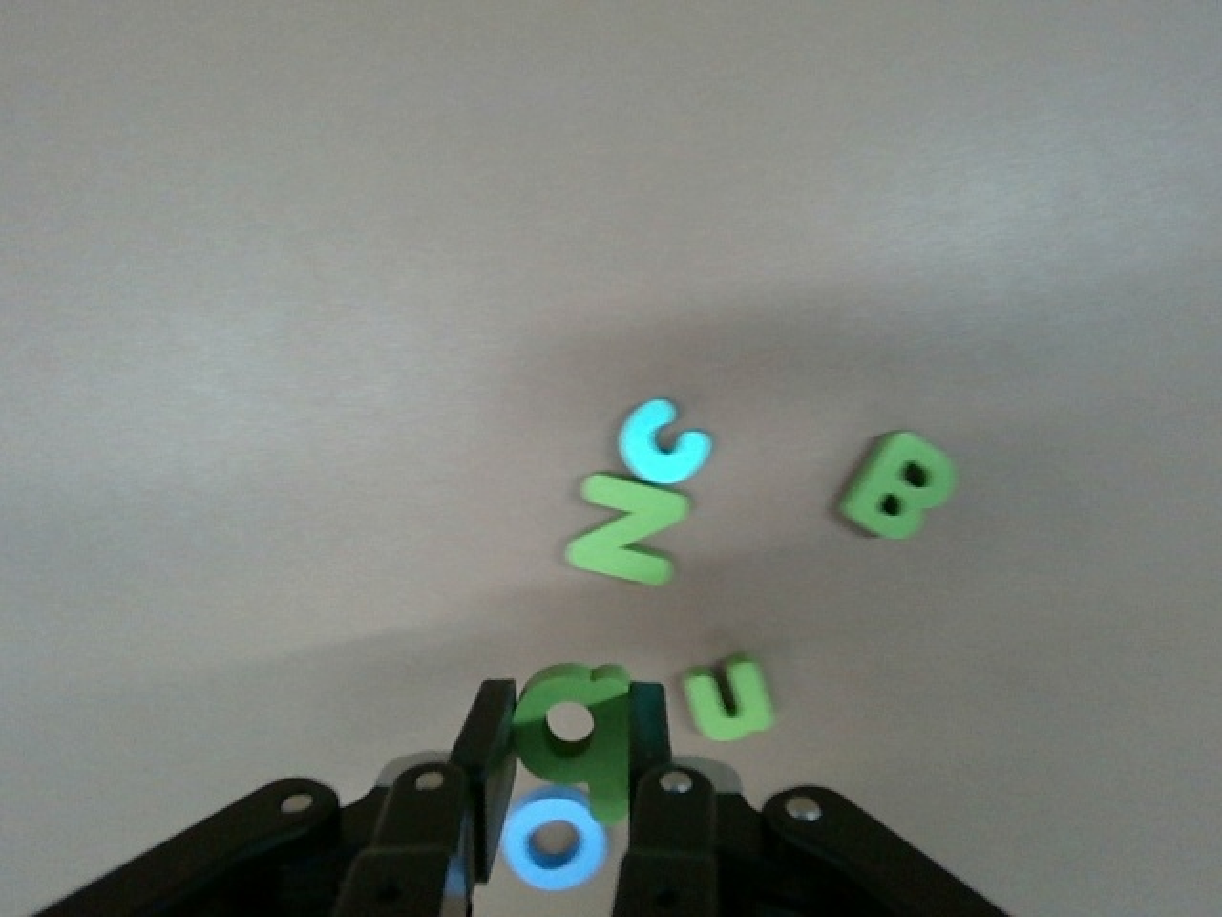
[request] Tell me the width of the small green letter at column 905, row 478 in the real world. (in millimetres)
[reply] 25
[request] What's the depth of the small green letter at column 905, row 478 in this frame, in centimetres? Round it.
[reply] 23
